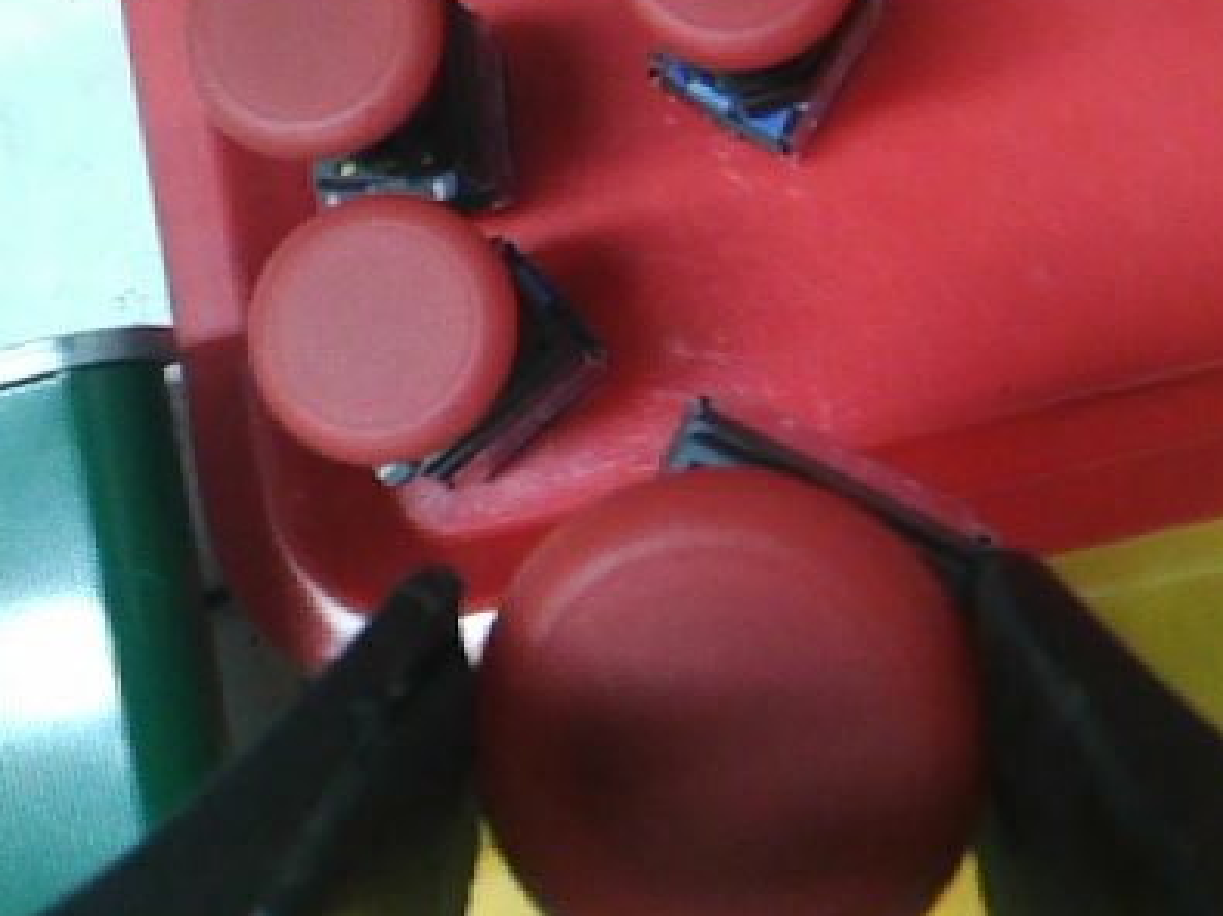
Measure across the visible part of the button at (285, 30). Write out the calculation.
Actual span ≈ 3.7 cm
Edge pixels: (187, 30), (441, 30)
Apparent span = 441 - 187 = 254 px
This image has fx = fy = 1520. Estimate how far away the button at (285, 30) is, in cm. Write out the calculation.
Distance from the camera = focal length · actual span / apparent span = 1520 · 3.7 / 254 = 22.1 cm
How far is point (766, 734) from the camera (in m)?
0.10
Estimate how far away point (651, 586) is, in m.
0.10
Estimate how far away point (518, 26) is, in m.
0.30
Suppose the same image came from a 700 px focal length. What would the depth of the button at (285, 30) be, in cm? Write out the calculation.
Distance from the camera = focal length · actual span / apparent span = 700 · 3.7 / 254 = 10.2 cm
